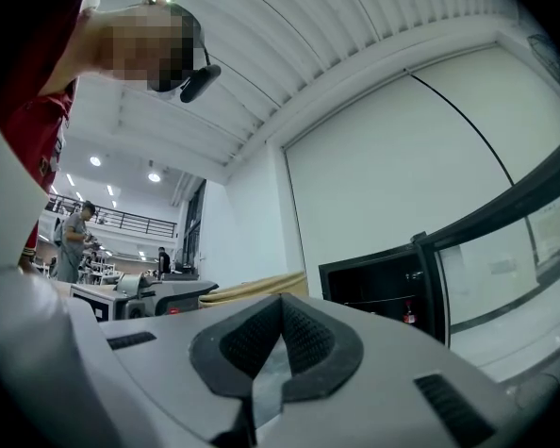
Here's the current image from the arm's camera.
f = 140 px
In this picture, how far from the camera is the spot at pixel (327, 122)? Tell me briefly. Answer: Maybe 1.43 m.
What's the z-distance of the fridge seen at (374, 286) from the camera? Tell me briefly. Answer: Roughly 0.51 m.
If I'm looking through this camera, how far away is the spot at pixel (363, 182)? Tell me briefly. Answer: About 1.07 m.
